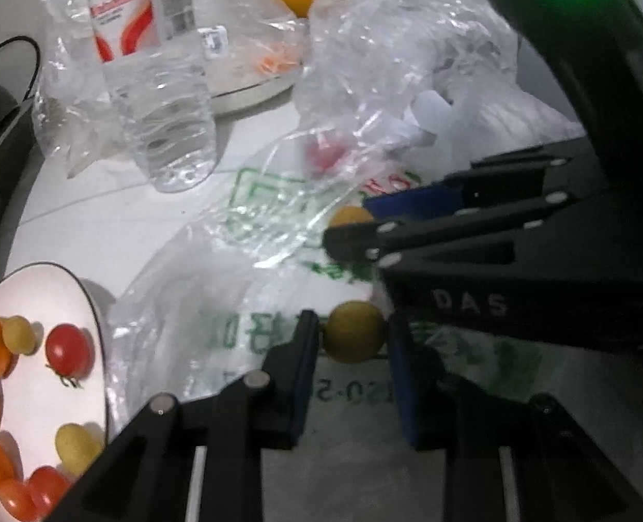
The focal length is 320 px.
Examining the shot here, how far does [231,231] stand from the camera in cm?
16.6

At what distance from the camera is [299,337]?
0.334 feet

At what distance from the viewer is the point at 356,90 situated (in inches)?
6.60

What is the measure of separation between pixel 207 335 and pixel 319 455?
7.5cm

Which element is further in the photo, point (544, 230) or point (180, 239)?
point (180, 239)

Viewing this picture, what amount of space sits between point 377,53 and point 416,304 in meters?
0.149

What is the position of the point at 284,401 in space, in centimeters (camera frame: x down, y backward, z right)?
(3.6, -7.6, -1.0)

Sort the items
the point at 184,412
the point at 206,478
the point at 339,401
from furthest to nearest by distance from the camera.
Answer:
1. the point at 339,401
2. the point at 184,412
3. the point at 206,478

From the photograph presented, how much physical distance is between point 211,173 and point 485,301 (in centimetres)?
21.7

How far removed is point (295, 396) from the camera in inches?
3.06

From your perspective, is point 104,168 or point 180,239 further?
point 104,168

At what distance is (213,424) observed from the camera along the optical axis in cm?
6.3

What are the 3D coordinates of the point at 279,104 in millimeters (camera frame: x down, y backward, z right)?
(-155, -287, -45)

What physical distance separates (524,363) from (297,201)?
0.148 m

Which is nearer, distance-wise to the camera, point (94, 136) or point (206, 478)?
point (206, 478)

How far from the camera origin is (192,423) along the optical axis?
0.068 meters

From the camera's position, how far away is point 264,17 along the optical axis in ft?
0.755

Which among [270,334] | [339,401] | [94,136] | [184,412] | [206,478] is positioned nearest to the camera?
[206,478]

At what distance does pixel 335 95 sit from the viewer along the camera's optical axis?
0.172 metres

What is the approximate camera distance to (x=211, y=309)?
5.88 inches

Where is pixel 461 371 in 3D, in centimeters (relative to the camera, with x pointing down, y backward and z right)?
(5.2, -12.9, 6.3)

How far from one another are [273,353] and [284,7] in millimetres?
300

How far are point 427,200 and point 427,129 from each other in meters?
0.045
